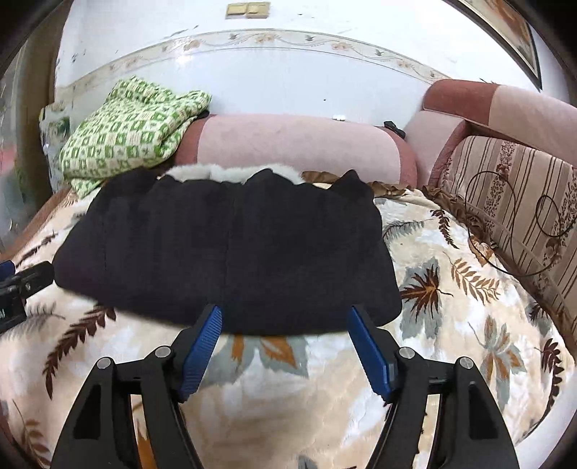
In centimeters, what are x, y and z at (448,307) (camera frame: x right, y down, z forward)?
(24.4, 8.7, 25.5)

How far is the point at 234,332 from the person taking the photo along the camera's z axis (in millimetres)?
213

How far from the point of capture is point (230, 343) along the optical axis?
218mm

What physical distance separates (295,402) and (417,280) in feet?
0.844

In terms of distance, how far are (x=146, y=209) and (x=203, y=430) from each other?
254 mm

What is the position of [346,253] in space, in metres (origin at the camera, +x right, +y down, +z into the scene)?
(0.062, 0.004, 0.217)

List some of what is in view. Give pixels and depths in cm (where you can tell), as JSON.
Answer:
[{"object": "thin black cable", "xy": [515, 200]}, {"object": "white tiled wall", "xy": [288, 83], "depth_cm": 68.4}]

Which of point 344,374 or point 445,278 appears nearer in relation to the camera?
point 344,374

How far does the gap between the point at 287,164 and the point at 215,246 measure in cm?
44.0

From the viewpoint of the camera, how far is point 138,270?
7.34 inches

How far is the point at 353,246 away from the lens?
0.727 ft

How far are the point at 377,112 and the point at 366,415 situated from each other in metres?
1.001

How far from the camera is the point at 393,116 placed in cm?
76.0

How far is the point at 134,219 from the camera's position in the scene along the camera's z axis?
218mm

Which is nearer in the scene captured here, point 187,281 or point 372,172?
point 187,281

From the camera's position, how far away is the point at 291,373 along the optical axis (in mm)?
194

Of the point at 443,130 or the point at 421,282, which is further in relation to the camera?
the point at 443,130

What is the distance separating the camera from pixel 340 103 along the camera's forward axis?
737mm
